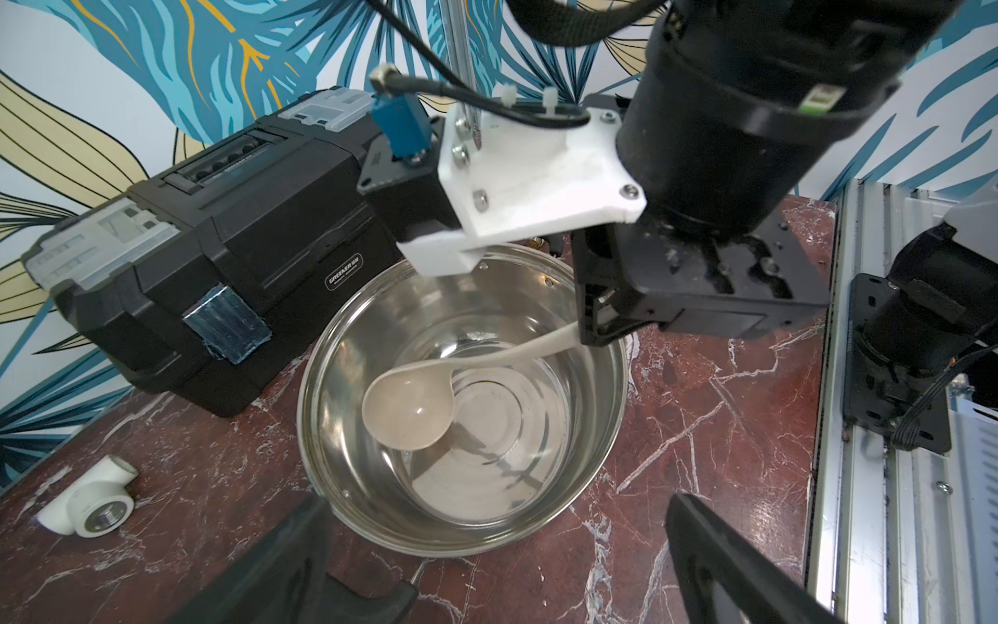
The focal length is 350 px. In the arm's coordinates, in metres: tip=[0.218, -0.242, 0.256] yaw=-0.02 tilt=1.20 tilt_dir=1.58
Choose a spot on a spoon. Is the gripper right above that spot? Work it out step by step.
Spoon: at (407, 408)
Going straight down, the gripper lands at: (527, 597)
Gap right in the picture ~ -0.105 m
Gap up in the picture ~ 0.131 m
Picture right, in the arm's axes = (cos(yaw), sin(yaw)) = (cos(-0.02), sin(-0.02)) = (1.000, -0.020)
Picture up, in the arm's axes = (-sin(yaw), cos(yaw)) = (0.020, 1.000)
Move = gap right * picture right + gap up * picture up = -0.105 * (1.000, -0.020) + 0.131 * (0.020, 1.000) = (-0.102, 0.133) m
Target = tip + move = (0.218, -0.242) + (-0.102, 0.133) = (0.116, -0.109) m
Length of the move = sqrt((-0.102)**2 + 0.133**2) = 0.168 m
Lined up (within 0.02 m)? 0.168 >= 0.02, so no
